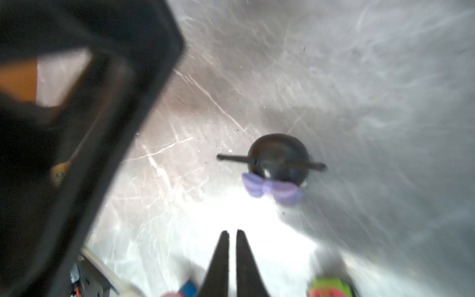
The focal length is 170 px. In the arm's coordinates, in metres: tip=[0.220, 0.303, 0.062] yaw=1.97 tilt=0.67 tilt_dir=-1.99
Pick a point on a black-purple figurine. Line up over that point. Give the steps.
Black-purple figurine: pixel (277, 161)
Going straight down, the gripper lands at: (262, 210)
Error right in the image ≈ 0.023 m
Error up in the image ≈ 0.042 m
Image right, in the arm's axes = (cos(yaw), sin(yaw)) = (cos(1.97), sin(1.97)) = (-0.389, 0.921)
Image up, in the arm's axes = (-sin(yaw), cos(yaw)) = (-0.921, -0.389)
Move = error right × image right + error up × image up = 0.023 × (-0.389, 0.921) + 0.042 × (-0.921, -0.389) = (-0.048, 0.005) m
Target = tip + move = (0.220, 0.303) + (-0.048, 0.005) = (0.172, 0.308) m
Distance to move = √((-0.048)² + 0.005²) = 0.048 m
Lined up before the move (within 0.02 m)? 0.048 ≥ 0.02, so no
